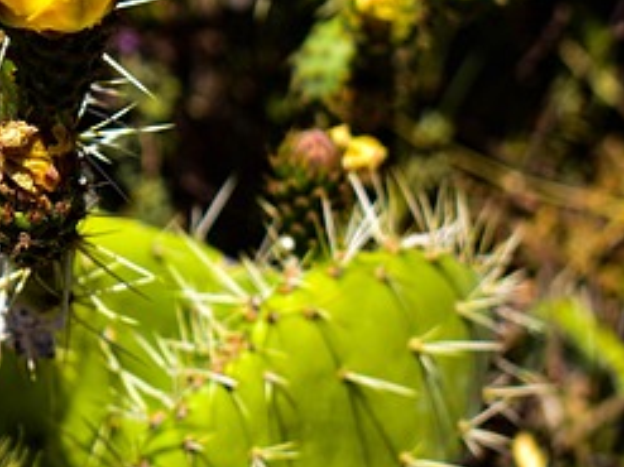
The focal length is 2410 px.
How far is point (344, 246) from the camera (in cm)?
86.6
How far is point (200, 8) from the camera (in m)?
1.276
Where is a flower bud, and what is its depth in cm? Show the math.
Position in the image: (26, 193)
Edge pixels: (1, 124), (51, 261)
Size in pixels = √((51 − 1)² + (261 − 124)²) = 146 px
Actual size ≈ 4.1 cm
Depth = focal length × actual size ÷ size in pixels = 2410 × 4.1 ÷ 146 = 67.7 cm
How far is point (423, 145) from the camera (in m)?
1.199
